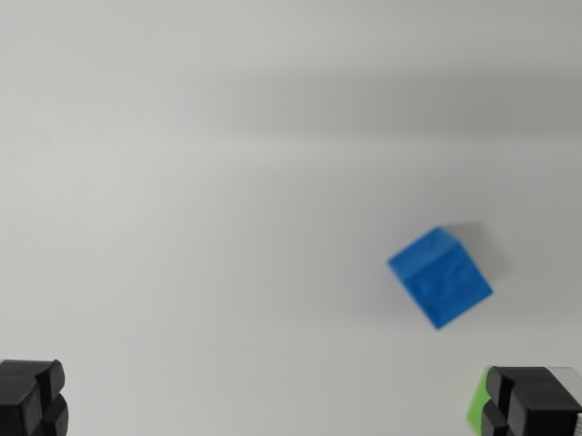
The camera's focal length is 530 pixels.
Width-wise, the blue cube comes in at 5.5 centimeters.
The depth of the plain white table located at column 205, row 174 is 44.5 centimeters.
